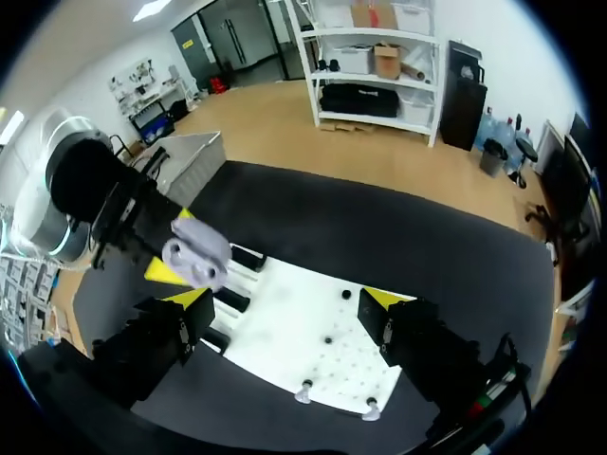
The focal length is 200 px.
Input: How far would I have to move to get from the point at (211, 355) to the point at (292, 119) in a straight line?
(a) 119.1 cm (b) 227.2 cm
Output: b
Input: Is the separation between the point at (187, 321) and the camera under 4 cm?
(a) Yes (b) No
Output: b
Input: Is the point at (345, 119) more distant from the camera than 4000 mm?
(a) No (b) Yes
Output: a
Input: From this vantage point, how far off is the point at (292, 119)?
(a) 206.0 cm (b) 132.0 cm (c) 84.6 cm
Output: a
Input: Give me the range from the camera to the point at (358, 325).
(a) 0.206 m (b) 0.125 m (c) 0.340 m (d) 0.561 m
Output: a
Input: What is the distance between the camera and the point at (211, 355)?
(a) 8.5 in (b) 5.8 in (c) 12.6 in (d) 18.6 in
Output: a
